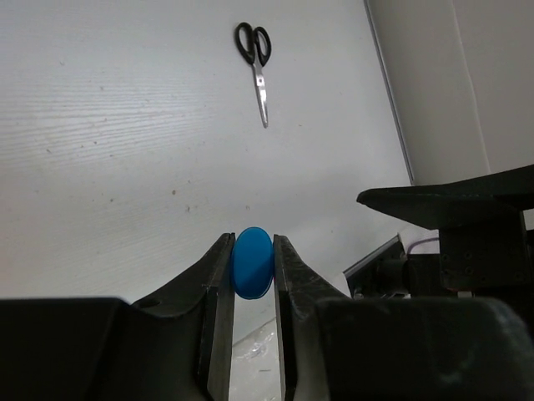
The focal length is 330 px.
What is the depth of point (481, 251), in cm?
19.5
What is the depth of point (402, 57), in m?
0.76
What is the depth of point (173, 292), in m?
0.08
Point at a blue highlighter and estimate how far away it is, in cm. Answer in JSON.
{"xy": [249, 267], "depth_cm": 10.1}
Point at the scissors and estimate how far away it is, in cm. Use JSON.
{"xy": [253, 39], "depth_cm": 49.0}
